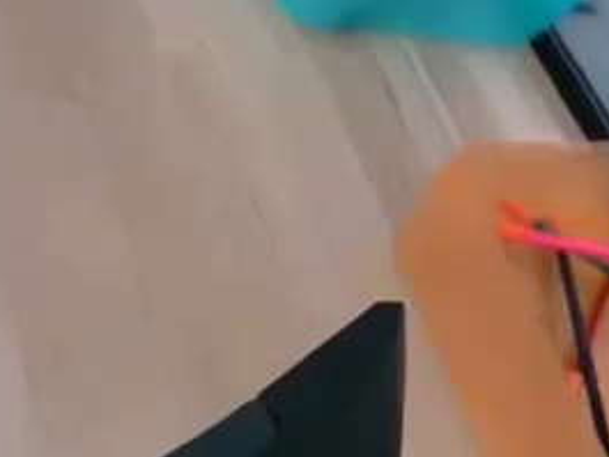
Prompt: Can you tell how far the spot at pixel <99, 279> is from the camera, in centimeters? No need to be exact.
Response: approximately 30cm

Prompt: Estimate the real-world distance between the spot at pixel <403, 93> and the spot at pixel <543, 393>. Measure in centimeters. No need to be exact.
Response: approximately 22cm

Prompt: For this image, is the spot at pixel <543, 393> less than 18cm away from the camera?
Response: no

